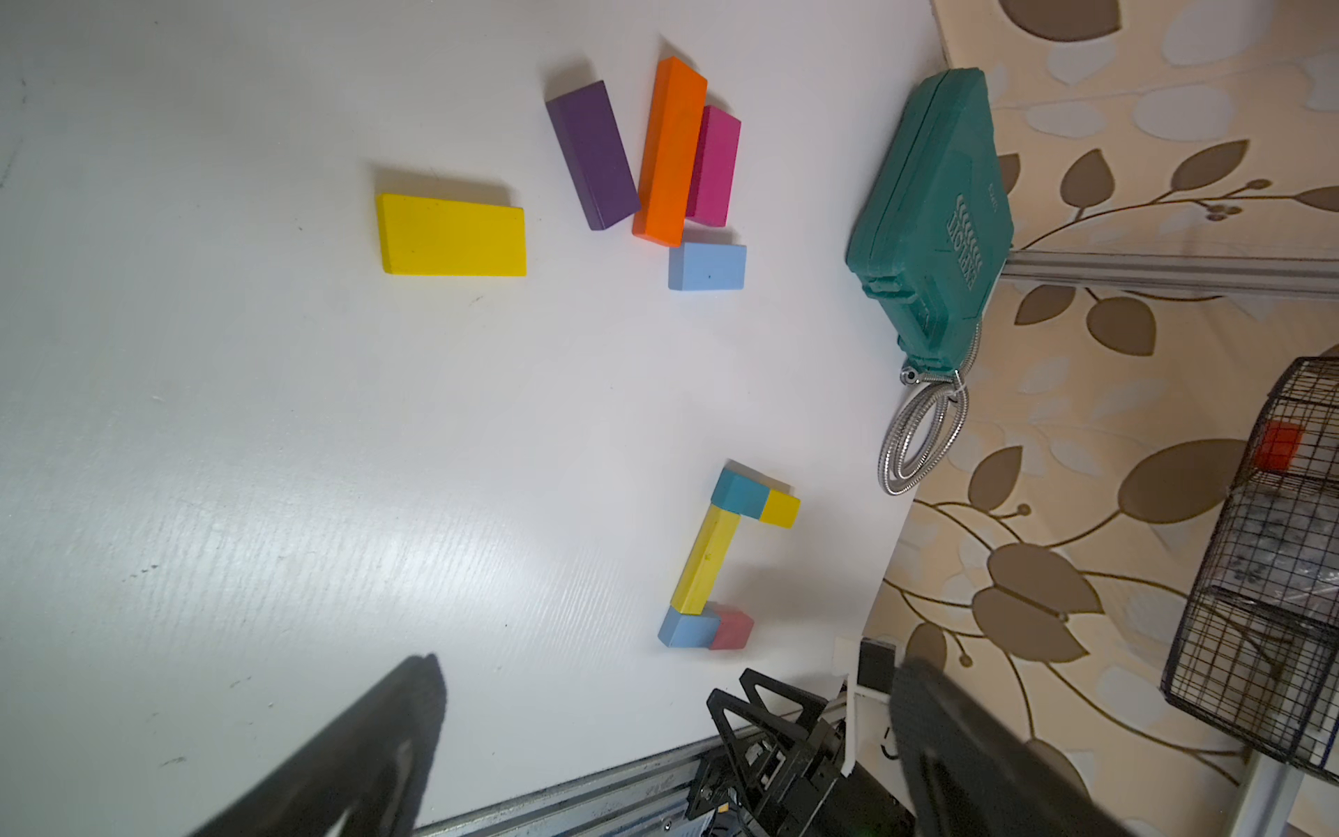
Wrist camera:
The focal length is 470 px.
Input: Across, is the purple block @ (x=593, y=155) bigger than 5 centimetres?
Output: No.
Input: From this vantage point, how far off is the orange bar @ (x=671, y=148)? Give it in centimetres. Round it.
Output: 27 centimetres from the camera.
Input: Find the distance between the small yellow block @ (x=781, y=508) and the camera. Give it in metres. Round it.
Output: It's roughly 0.44 metres from the lens.
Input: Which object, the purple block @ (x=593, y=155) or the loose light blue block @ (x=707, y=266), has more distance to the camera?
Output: It's the loose light blue block.
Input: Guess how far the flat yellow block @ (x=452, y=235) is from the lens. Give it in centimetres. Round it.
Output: It's 20 centimetres away.
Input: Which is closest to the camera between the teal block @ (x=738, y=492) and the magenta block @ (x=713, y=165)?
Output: That's the magenta block.
